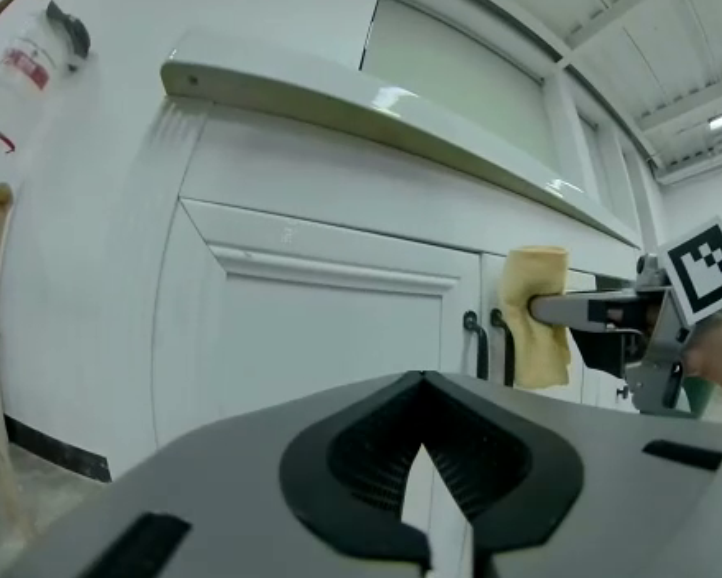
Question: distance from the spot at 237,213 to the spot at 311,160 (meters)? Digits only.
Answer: 0.076

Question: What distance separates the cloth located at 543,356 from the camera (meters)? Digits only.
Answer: 0.206

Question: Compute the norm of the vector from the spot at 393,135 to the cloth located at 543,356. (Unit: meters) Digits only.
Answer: 0.266

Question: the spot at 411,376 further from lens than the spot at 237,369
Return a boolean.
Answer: false

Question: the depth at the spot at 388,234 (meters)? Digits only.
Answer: 0.221

